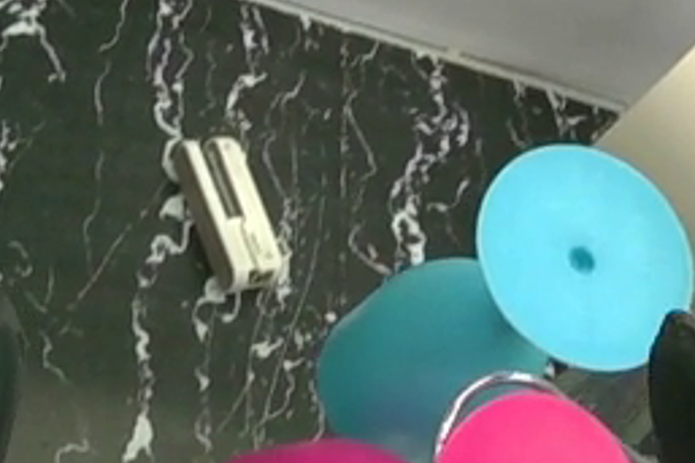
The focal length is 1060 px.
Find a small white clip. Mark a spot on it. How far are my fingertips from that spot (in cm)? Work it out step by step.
Where the fingertips would meet: at (330, 326), depth ≈ 14.9 cm
Small white clip: at (228, 212), depth ≈ 67.0 cm
Ahead = object depth - fingertip depth = 67.0 - 14.9 = 52.1 cm
Right of the fingertips ≈ -7.0 cm
Down from the fingertips ≈ -0.6 cm
Distance = √(ahead² + right² + down²) = √(52.1² + (-7.0)² + (-0.6)²) = 52.6 cm
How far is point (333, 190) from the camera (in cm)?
75.1
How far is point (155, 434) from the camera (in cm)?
60.4
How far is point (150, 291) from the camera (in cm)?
64.8
